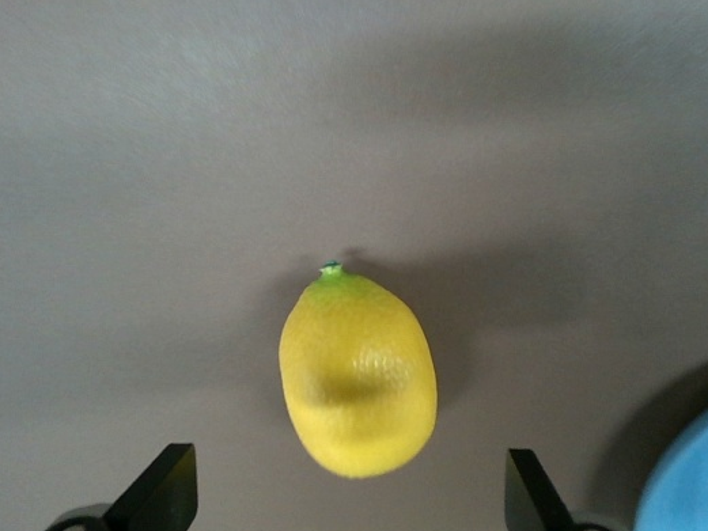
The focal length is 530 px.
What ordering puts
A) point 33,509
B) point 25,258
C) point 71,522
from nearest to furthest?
point 71,522 → point 25,258 → point 33,509

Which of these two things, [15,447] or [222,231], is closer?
[222,231]

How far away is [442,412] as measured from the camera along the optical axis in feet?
0.856

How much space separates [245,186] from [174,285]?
59mm

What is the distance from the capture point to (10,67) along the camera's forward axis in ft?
0.717

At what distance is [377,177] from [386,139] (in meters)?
0.016

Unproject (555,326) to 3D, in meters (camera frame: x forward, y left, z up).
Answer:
(0.241, -0.094, -0.029)

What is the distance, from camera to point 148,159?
8.94 inches

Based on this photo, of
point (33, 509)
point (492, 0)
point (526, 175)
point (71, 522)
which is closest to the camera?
point (71, 522)

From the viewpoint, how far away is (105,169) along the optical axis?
230 mm

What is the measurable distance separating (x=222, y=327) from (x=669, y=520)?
0.254 meters

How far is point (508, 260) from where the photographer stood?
0.231m

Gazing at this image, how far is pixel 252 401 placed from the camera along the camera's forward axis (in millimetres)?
266

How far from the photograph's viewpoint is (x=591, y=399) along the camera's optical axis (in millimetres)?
253

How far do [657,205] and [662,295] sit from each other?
0.141ft

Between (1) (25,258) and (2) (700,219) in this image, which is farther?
(1) (25,258)

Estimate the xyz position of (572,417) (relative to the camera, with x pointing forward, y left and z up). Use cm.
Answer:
(25.7, -11.0, -7.7)

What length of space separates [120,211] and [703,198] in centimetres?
25.2

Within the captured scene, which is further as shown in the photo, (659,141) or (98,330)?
(98,330)

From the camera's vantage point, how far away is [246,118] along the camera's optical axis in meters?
0.219

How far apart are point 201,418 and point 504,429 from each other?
154 mm

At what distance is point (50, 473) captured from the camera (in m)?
0.289

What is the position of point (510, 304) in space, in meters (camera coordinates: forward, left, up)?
(0.239, -0.072, -0.018)
